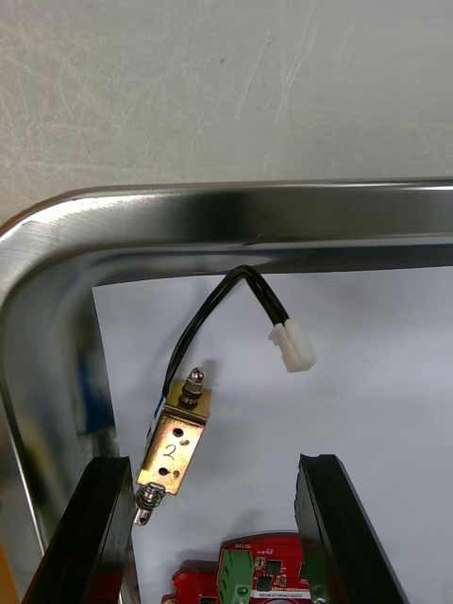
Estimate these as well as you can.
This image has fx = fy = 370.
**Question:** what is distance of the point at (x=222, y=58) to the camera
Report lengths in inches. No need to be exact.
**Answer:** 4 in.

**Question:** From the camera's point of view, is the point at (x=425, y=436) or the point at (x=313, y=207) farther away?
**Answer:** The point at (x=425, y=436).

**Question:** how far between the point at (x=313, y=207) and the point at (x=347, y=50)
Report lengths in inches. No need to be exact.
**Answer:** 2 in.

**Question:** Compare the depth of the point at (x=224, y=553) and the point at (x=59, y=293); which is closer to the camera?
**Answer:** The point at (x=59, y=293).

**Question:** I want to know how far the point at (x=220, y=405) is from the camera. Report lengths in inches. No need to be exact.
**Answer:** 5 in.

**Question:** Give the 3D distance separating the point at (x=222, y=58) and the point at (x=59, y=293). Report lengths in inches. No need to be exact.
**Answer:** 3 in.

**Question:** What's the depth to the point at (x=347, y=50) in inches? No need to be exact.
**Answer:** 4 in.

